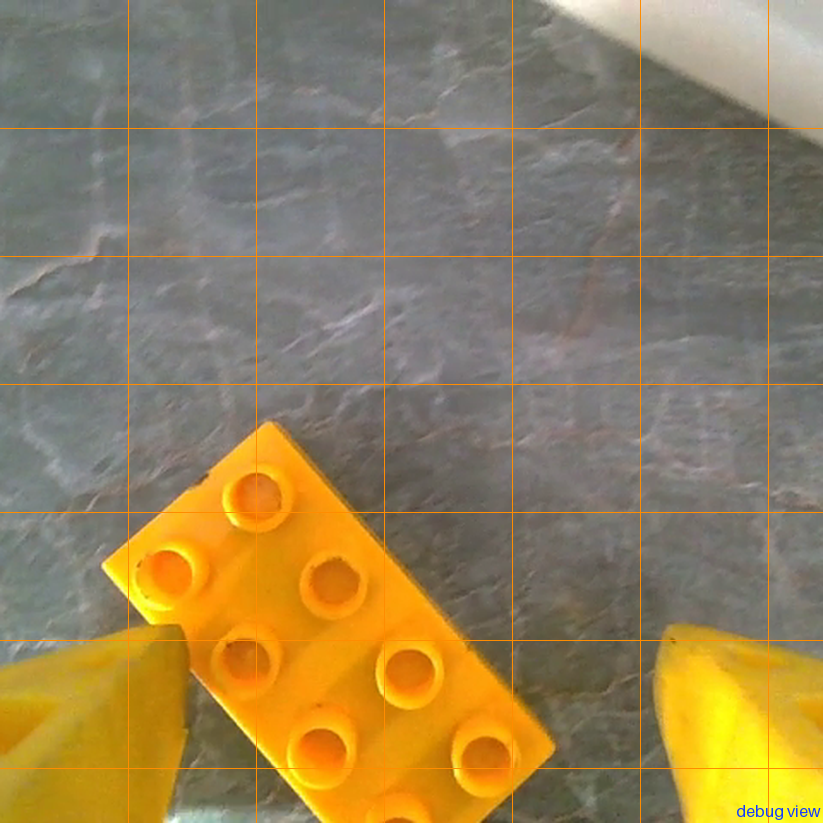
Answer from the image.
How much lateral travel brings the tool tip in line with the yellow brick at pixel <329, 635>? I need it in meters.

Left 0.013 metres

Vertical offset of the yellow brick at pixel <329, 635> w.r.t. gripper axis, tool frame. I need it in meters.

Up 0.003 metres

